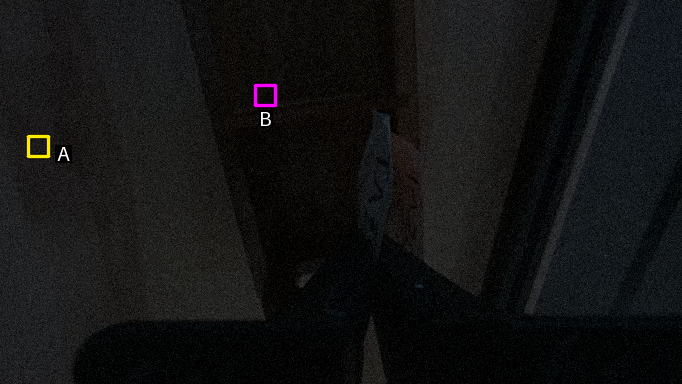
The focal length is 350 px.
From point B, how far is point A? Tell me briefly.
It's about 0.121 metres.
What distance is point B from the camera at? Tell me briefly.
Looks like 0.163 metres.
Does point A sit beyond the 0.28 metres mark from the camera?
No
